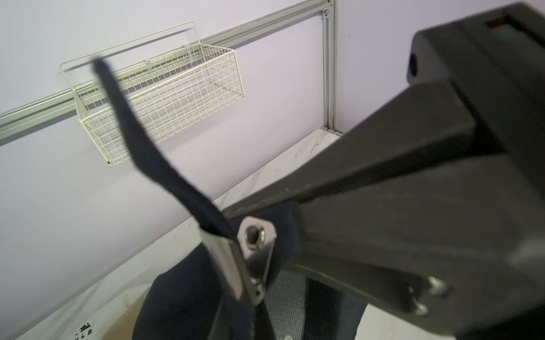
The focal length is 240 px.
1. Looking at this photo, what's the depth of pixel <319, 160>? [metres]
0.073 metres.
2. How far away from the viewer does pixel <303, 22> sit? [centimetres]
68.6 centimetres.
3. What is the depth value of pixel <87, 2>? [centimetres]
35.0 centimetres.
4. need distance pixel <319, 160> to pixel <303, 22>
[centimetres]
73.6 centimetres.
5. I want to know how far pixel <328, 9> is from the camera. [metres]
0.709 metres.
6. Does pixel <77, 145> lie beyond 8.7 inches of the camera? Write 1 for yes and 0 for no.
1
